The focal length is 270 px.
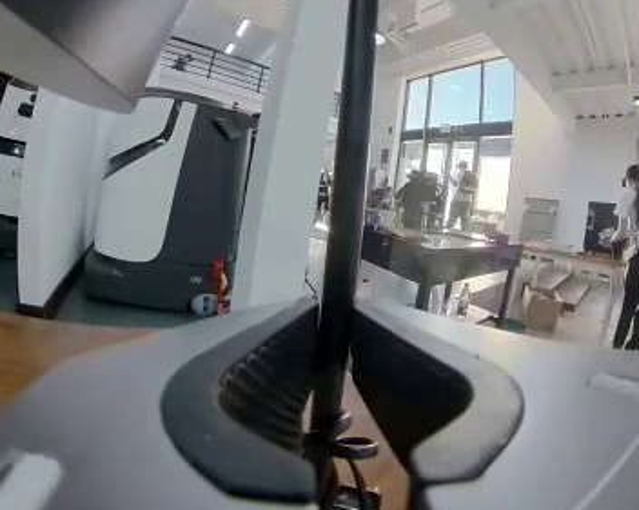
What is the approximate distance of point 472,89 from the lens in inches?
198.35

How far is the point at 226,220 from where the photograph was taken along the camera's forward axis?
4.187 ft

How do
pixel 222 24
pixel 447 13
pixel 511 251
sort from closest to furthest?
1. pixel 511 251
2. pixel 447 13
3. pixel 222 24

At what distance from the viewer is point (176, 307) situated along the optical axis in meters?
1.298

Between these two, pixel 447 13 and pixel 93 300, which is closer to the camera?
pixel 93 300

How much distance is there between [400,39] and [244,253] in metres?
6.955

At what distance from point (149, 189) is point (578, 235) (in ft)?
18.966

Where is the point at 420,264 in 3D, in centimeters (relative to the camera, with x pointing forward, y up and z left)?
(105.2, -4.7, -38.9)

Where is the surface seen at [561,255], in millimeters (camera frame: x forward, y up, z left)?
(1993, -143, -2123)

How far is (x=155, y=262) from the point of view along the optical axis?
119.0 cm

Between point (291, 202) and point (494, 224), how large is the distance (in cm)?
557.2

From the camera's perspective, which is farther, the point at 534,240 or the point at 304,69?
the point at 534,240

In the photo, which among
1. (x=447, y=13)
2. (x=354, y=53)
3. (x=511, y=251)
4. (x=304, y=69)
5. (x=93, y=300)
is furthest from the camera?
(x=447, y=13)

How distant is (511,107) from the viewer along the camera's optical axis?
438.1cm

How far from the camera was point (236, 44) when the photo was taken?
5202mm

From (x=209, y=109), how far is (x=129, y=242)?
0.703 metres

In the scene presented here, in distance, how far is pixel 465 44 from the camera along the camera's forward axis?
440.5cm

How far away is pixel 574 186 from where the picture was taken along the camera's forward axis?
3625 millimetres

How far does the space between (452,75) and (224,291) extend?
7.186 m

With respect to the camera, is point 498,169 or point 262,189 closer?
point 262,189

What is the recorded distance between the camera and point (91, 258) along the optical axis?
1123 millimetres

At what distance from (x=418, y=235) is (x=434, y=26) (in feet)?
19.528

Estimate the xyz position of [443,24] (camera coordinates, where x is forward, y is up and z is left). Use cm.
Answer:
(404.5, 469.3, -267.6)
